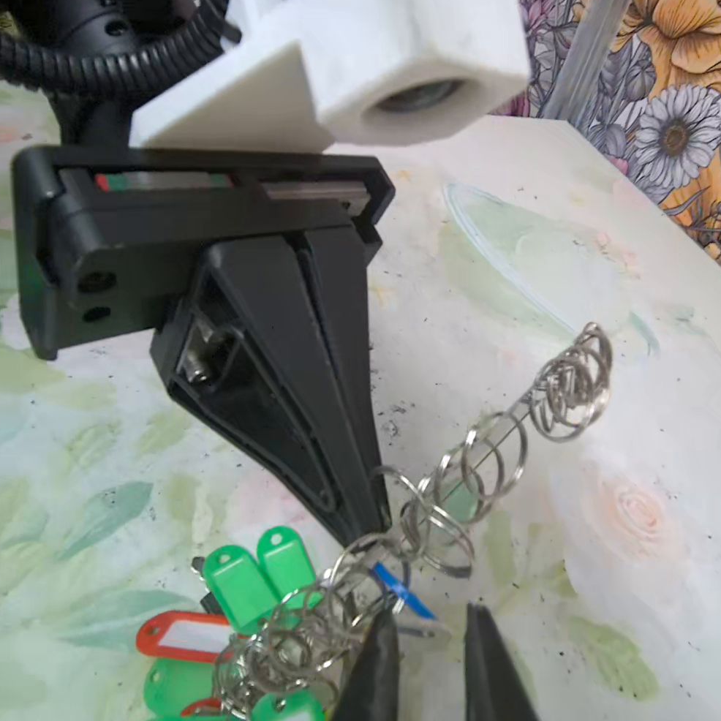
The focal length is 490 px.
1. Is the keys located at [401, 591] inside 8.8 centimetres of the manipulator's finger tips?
Yes
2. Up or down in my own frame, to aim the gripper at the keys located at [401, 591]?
Down
